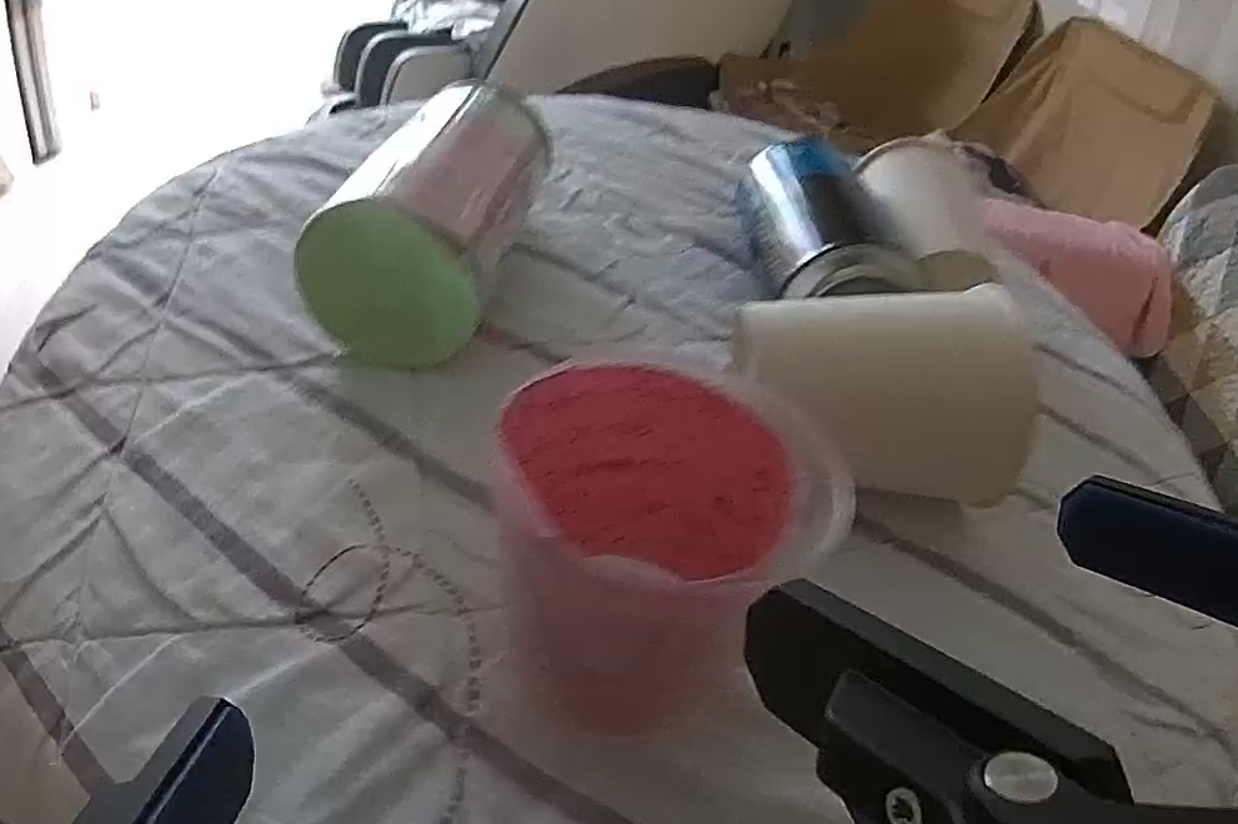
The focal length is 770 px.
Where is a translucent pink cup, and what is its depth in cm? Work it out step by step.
Position in the image: (615, 646)
Edge pixels: (500, 546), (832, 546)
Size in the image = 832 − 500 = 332 px
True size ≈ 6.2 cm
Depth = focal length × true size / size in the image = 770 × 6.2 / 332 = 14.4 cm
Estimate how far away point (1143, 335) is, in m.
0.94
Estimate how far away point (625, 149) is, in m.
0.43
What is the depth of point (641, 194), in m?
0.38
